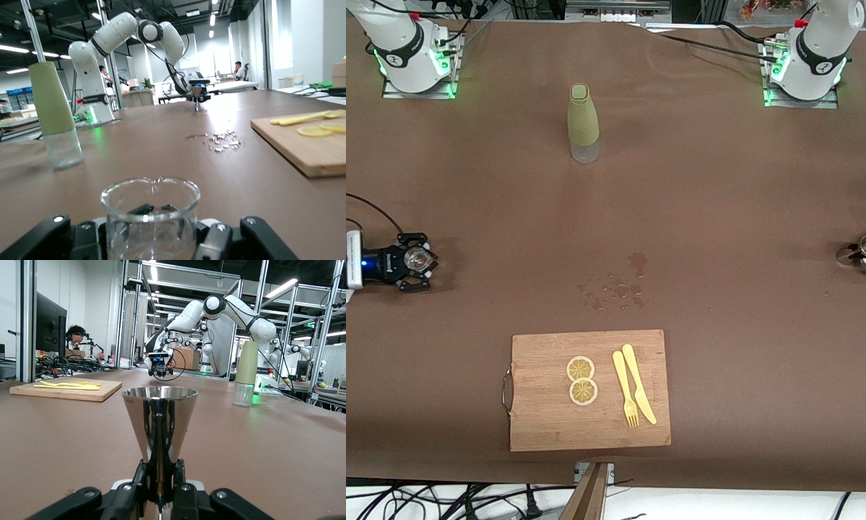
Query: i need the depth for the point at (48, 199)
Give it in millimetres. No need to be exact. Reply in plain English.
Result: The point at (48, 199) sits about 337 millimetres away.
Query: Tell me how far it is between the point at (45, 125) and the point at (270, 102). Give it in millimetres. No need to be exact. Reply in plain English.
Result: It comes to 904 millimetres.
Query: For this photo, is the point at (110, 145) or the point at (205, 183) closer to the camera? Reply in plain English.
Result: That's the point at (205, 183).
